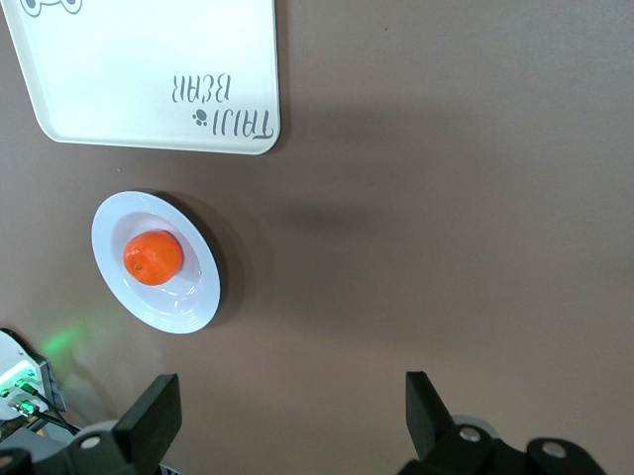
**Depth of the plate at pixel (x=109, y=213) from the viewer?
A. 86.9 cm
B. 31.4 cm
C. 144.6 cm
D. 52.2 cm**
D.

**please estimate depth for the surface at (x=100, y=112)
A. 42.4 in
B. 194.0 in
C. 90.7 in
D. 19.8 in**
D.

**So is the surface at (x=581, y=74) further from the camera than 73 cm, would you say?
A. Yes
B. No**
B.

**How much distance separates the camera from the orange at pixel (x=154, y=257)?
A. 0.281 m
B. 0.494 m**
B.

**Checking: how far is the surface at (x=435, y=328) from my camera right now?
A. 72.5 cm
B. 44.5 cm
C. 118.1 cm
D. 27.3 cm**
B.

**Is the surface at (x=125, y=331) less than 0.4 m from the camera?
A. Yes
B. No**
B.

